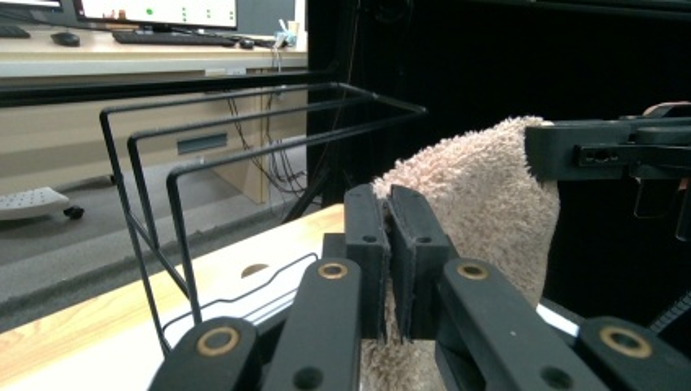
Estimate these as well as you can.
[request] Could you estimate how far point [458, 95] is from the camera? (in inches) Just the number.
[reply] 51
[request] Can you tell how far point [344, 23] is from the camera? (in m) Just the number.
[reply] 1.31
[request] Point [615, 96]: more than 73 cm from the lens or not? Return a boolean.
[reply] true
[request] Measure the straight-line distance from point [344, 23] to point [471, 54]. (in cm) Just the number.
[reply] 48
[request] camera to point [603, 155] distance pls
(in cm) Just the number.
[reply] 15
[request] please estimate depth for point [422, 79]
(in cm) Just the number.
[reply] 139
